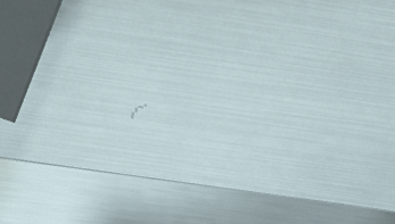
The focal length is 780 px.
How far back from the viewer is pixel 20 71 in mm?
157

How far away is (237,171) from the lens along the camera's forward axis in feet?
0.714

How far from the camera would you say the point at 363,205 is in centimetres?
22.4

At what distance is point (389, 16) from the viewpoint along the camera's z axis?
0.637 feet
